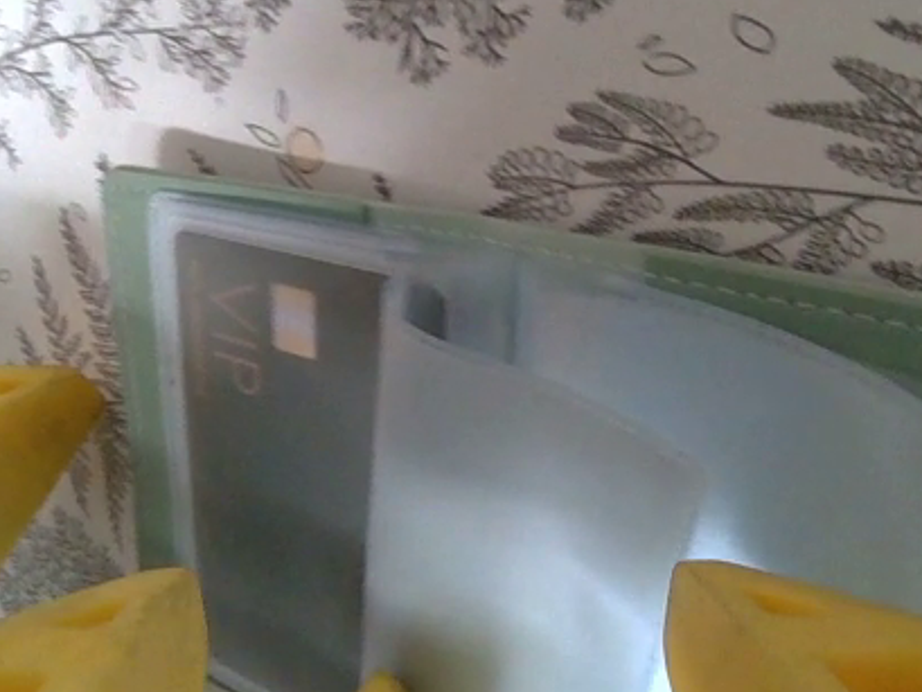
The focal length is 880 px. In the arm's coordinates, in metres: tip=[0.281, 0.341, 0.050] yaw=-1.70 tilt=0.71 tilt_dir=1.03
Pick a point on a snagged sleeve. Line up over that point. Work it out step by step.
Snagged sleeve: pixel (530, 564)
Spot straight below the gripper: (548, 523)
Error right in the picture ≈ -0.003 m
Error up in the picture ≈ -0.007 m
Picture right, in the arm's axes = (cos(yaw), sin(yaw)) = (cos(-1.70), sin(-1.70)) = (-0.129, -0.992)
Picture up, in the arm's axes = (-sin(yaw), cos(yaw)) = (0.992, -0.129)
Move = error right · picture right + error up · picture up = -0.003 · (-0.129, -0.992) + (-0.007) · (0.992, -0.129) = (-0.007, 0.004) m
Goal = tip + move = (0.281, 0.341) + (-0.007, 0.004) = (0.274, 0.345) m
Distance to move = √((-0.007)² + 0.004²) = 0.008 m
Already lined up (within 0.02 m)? 0.008 < 0.02, so yes
